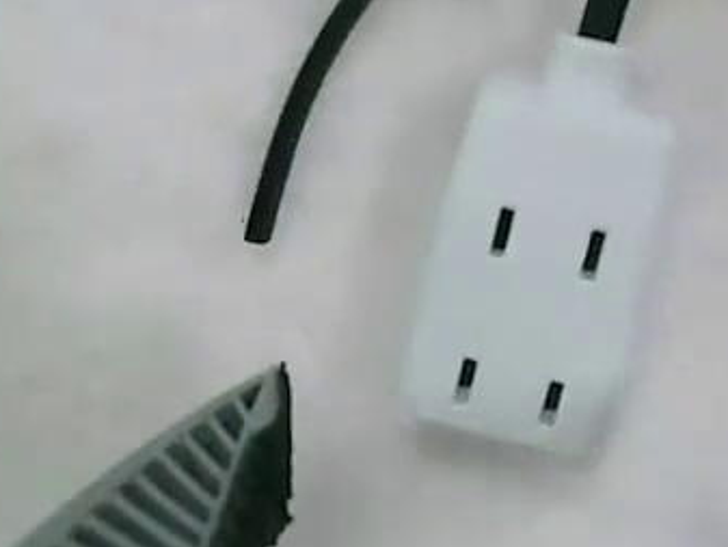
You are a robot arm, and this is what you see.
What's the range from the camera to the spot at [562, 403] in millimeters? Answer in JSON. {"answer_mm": 156}
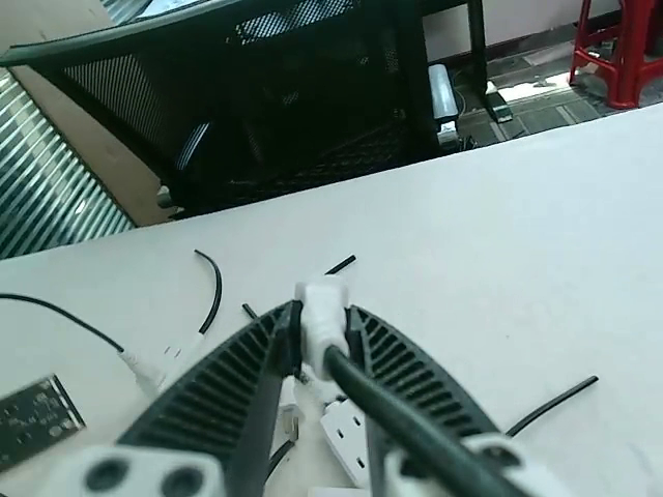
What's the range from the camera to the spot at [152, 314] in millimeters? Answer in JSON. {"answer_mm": 412}
